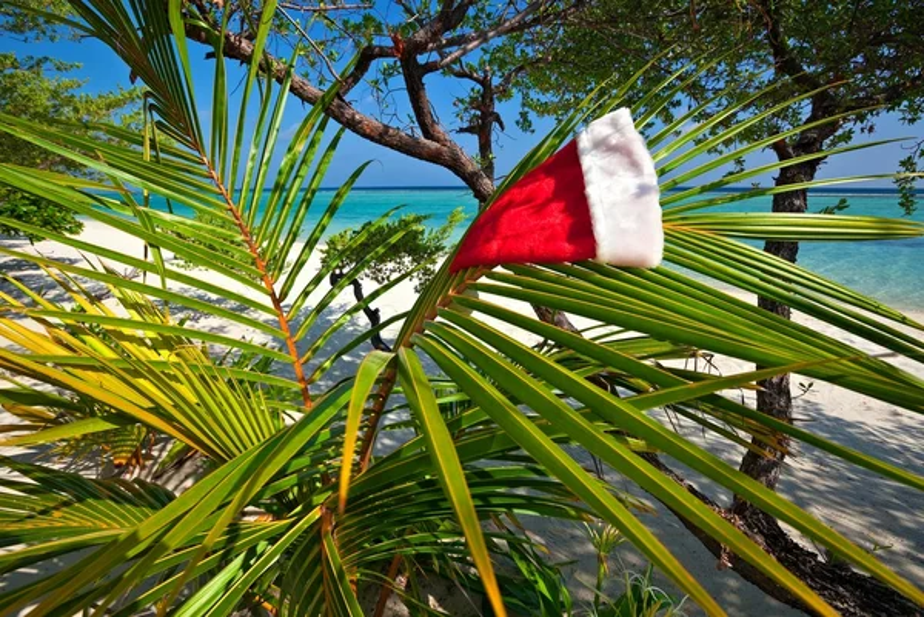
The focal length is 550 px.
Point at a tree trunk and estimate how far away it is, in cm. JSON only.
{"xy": [778, 383], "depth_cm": 267.9}
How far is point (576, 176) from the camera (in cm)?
100.9
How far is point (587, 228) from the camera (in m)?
0.982
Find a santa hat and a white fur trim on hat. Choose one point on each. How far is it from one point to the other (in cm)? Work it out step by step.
Santa hat: at (576, 206), depth ≈ 99.7 cm
White fur trim on hat: at (621, 193), depth ≈ 98.5 cm
Gap in the image plane ≈ 8.1 cm
Depth gap = 99.7 - 98.5 = 1.2 cm
Total distance = √(gap in the image plane² + depth gap²) = √(8.1² + 1.2²) = 8.2 cm
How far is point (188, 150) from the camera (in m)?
1.580
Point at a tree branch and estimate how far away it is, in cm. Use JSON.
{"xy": [356, 117], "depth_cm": 266.1}
